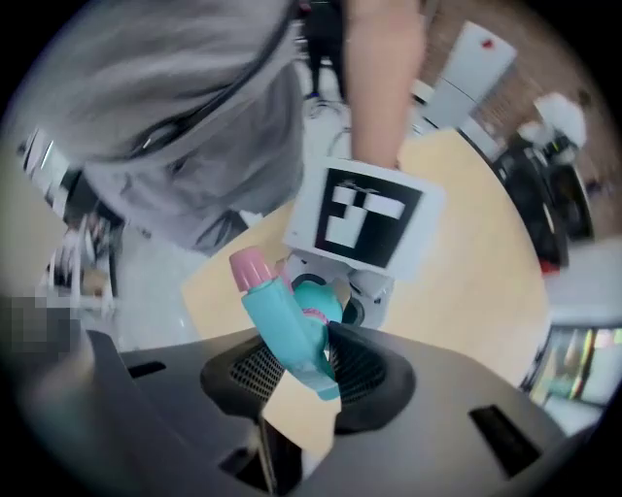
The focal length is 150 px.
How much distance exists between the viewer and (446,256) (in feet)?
0.973

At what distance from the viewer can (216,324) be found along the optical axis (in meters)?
0.322
